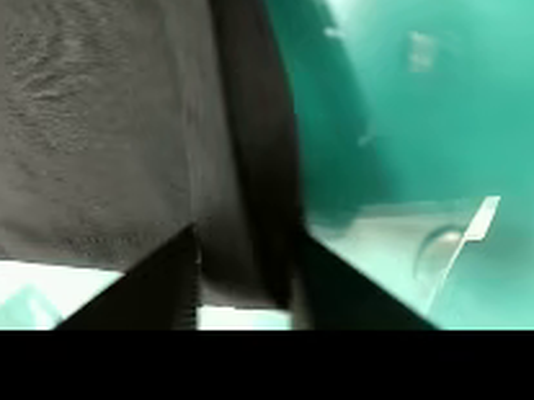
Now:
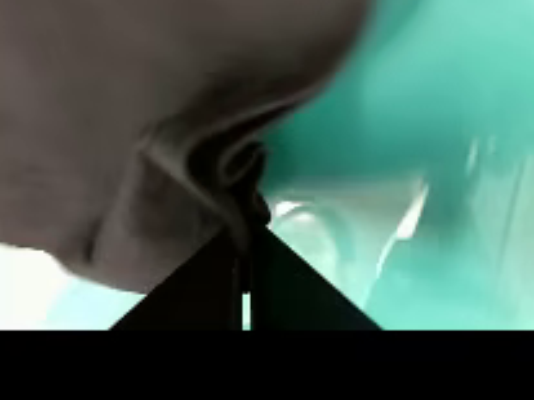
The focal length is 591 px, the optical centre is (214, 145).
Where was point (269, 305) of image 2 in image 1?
on the gripper
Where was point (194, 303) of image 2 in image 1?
on the gripper
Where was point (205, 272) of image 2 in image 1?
on the gripper
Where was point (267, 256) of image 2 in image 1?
on the gripper
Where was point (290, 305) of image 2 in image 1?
on the gripper
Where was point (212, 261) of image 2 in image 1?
on the gripper
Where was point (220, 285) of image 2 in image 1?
on the gripper
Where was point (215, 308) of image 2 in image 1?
on the gripper
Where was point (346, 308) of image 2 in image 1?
on the gripper
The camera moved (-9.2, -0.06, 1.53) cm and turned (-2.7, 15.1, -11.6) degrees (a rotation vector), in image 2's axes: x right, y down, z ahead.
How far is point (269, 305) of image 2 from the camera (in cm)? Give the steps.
Match in image 1: it moves with the camera, so can't triangulate
Depth by eye: about 11.5 cm
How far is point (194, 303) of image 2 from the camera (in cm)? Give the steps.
Match in image 1: it moves with the camera, so can't triangulate
Depth by eye: about 11.3 cm
